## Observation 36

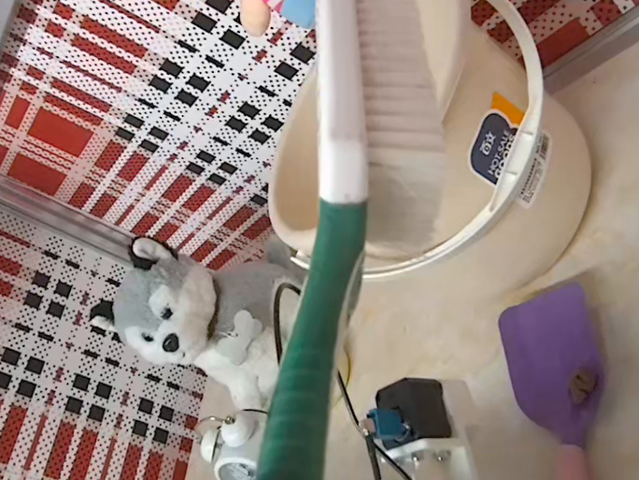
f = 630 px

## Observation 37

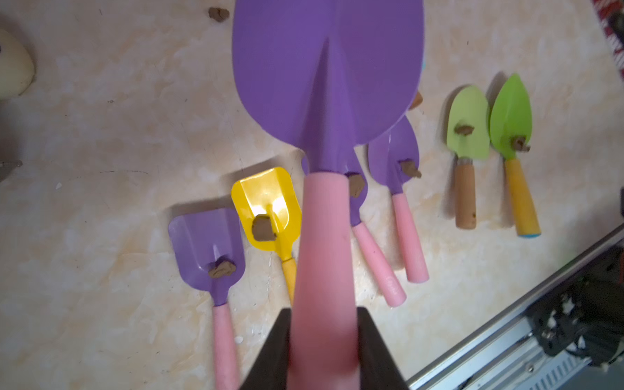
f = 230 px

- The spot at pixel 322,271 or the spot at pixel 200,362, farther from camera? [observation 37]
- the spot at pixel 200,362
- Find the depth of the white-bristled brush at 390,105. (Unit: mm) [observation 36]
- 142 mm
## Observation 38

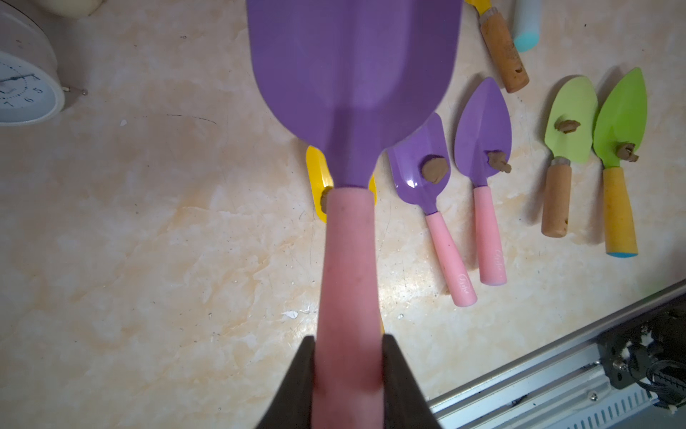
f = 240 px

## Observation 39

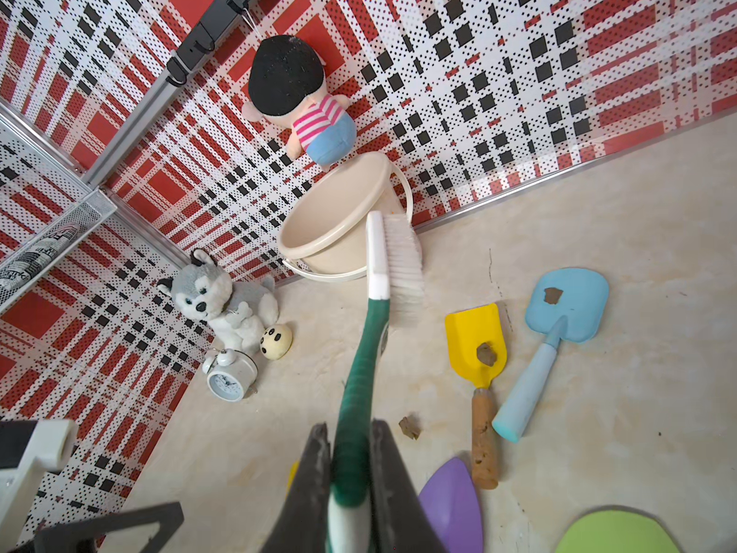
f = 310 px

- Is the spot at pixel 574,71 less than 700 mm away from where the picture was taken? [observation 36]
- yes
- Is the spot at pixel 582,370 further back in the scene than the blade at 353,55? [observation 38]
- yes
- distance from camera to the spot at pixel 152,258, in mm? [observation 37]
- 276 mm
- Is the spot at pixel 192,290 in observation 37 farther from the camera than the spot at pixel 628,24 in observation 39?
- no
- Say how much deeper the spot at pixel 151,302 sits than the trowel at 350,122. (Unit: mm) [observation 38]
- 156 mm
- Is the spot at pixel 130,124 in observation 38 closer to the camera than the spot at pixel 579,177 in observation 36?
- yes
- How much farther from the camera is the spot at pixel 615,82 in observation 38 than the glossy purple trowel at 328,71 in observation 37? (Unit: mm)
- 223 mm
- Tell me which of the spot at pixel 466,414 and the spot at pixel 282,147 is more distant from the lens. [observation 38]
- the spot at pixel 466,414
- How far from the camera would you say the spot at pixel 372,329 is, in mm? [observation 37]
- 80 mm
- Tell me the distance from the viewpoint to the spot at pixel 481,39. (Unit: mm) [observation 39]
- 447 mm
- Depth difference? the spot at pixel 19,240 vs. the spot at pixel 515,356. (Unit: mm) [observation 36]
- 410 mm
